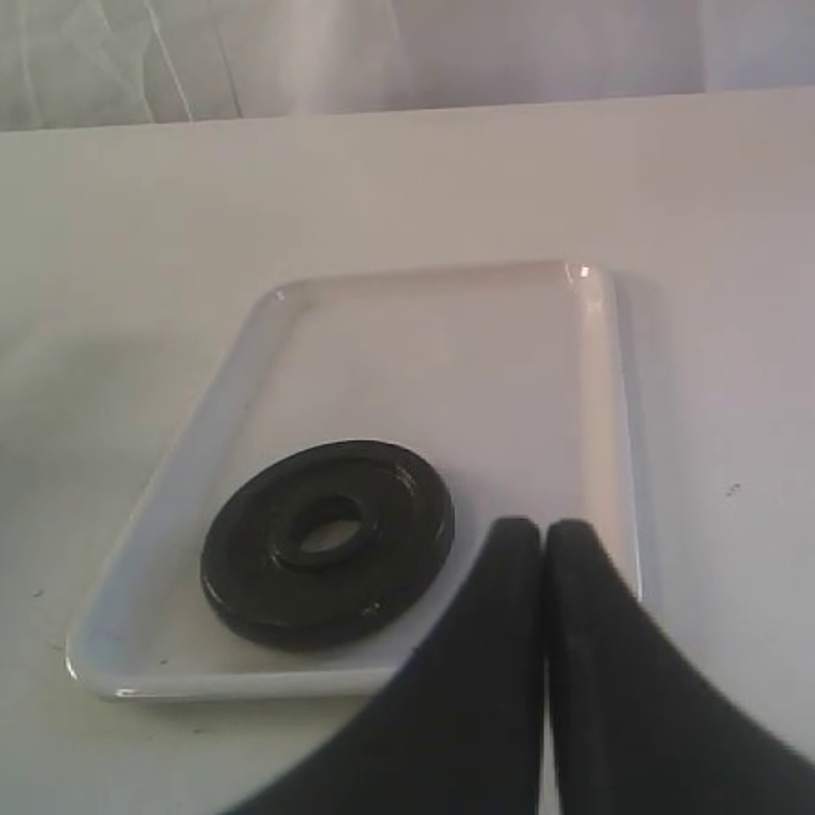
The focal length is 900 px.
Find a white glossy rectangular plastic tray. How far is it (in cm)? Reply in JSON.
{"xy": [484, 370], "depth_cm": 41.2}
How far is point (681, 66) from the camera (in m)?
0.659
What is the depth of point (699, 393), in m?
0.384
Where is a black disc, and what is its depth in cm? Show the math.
Pixel: (293, 592)
Edges: (212, 603), (445, 487)
Span in the image = √((445 − 212)² + (603 − 487)²) = 260 px
Real span ≈ 8.9 cm
Distance = focal length × real span / span in the image = 900 × 8.9 / 260 = 30.8 cm
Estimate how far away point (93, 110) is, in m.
0.769
